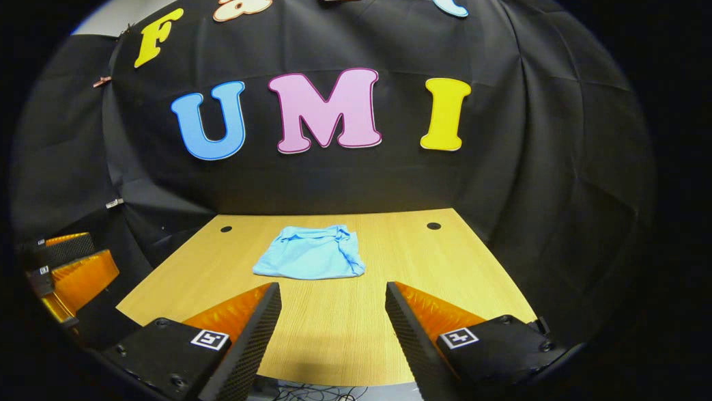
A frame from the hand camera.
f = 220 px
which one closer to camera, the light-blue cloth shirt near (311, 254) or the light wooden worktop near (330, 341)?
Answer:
The nearer one is the light wooden worktop.
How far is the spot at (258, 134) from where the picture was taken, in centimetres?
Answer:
It's about 66.5 cm away.
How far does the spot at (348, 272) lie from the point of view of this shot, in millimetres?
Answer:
The camera is 547 mm from the spot at (348, 272).
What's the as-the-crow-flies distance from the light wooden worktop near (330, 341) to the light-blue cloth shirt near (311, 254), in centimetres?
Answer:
It's about 33.2 cm.
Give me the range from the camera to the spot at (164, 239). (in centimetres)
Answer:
Close to 71.9 cm.
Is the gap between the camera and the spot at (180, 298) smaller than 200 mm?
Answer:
No.
